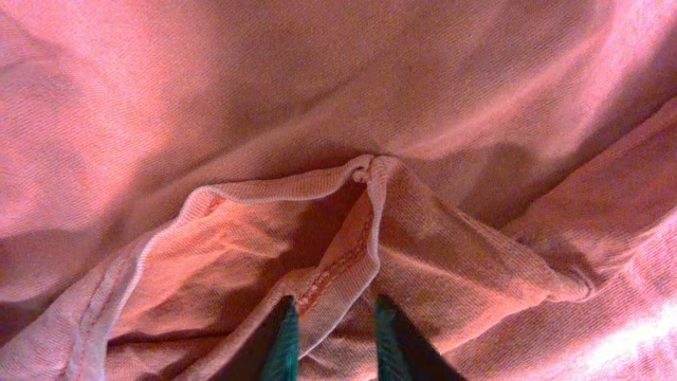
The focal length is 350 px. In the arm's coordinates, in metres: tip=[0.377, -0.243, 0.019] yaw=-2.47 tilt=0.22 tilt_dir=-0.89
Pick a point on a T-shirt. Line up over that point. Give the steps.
T-shirt: at (349, 181)
Going straight down, the gripper lands at: (335, 309)
Offset right in the image ≈ 0.004 m
Offset up in the image ≈ 0.034 m
Image right, in the arm's axes = (cos(yaw), sin(yaw)) = (cos(-2.47), sin(-2.47)) = (-0.783, -0.622)
Image up, in the arm's axes = (-sin(yaw), cos(yaw)) = (0.622, -0.783)
Move = offset right × image right + offset up × image up = 0.004 × (-0.783, -0.622) + 0.034 × (0.622, -0.783) = (0.018, -0.029) m
Goal = tip + move = (0.377, -0.243) + (0.018, -0.029) = (0.395, -0.272) m
Distance to move = √(0.018² + (-0.029)²) = 0.034 m
Lined up before moving (within 0.02 m)? 0.034 ≥ 0.02, so no
